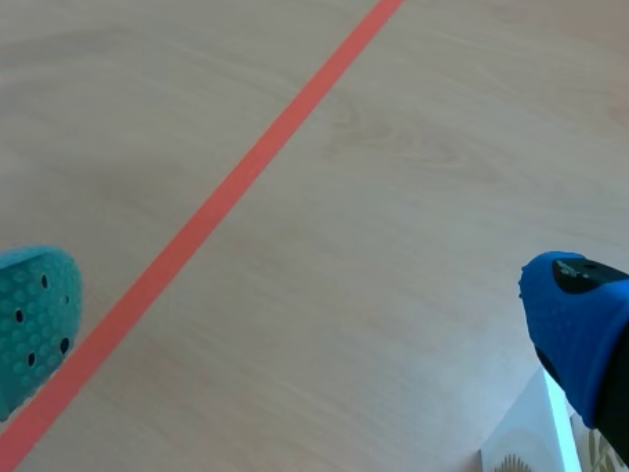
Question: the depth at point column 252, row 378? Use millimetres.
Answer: About 317 millimetres from the camera.

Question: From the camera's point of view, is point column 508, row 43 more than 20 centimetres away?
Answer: yes

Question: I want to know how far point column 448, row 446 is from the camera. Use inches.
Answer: 11.2 inches, roughly.

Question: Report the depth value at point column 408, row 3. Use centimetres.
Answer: The camera is 51.7 centimetres from point column 408, row 3.

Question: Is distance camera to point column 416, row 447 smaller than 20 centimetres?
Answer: no

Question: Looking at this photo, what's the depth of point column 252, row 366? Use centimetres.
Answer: I'd estimate 32.1 centimetres.

